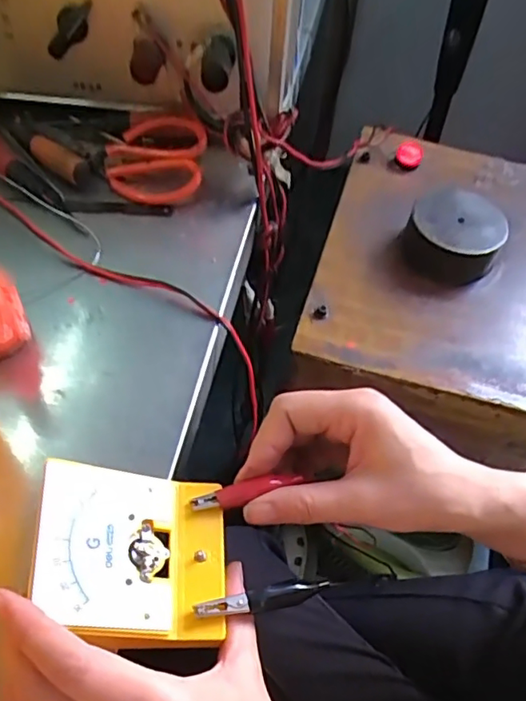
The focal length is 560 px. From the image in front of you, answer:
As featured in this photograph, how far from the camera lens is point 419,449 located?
27.6cm

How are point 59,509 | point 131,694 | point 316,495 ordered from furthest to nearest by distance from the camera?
point 316,495 → point 59,509 → point 131,694

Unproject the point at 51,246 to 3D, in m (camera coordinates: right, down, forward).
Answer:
(-0.146, -0.062, 0.409)

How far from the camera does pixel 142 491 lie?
0.264m

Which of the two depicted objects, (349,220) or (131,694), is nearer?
(131,694)

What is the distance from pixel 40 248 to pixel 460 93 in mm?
1291

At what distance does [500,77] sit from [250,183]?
3.809 ft

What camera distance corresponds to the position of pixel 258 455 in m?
0.280

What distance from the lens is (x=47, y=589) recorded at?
0.212 metres

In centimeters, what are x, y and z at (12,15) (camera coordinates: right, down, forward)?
(-18.1, -22.4, 46.9)

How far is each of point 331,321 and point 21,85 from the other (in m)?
0.313

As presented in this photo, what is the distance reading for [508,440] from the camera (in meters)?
0.519

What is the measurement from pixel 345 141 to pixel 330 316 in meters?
1.035

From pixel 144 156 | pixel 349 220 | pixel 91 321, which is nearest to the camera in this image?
pixel 91 321

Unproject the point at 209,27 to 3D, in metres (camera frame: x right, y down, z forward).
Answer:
(-0.041, -0.217, 0.475)

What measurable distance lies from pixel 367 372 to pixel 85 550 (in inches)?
13.28

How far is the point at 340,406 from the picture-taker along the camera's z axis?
0.281m

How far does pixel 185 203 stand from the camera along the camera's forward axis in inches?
17.97

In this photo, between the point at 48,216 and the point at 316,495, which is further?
the point at 48,216

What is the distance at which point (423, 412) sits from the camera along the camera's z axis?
52.4 centimetres

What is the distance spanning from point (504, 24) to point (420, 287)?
998 millimetres

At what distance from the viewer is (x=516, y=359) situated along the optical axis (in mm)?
537

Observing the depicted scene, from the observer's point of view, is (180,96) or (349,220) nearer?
(180,96)
